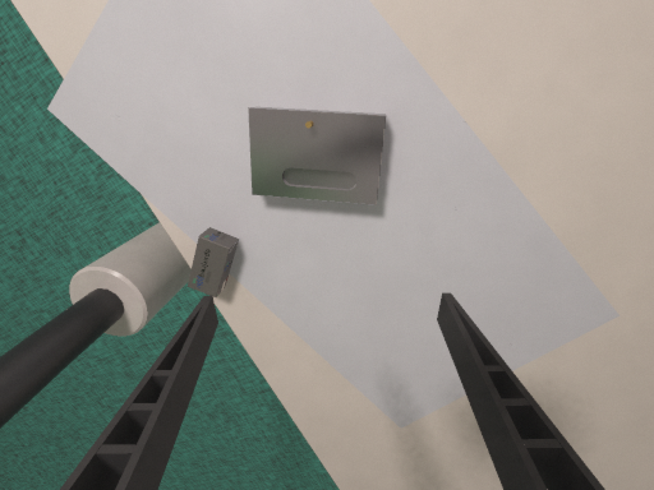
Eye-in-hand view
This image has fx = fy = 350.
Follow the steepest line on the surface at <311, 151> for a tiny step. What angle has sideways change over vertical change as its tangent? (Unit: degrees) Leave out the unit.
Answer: 90
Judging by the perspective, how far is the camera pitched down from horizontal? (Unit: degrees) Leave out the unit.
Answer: 65
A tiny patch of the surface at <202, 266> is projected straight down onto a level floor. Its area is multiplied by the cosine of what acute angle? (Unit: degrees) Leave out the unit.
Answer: 0
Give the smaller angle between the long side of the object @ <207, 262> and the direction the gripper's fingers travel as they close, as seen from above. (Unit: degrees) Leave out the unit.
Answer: 69
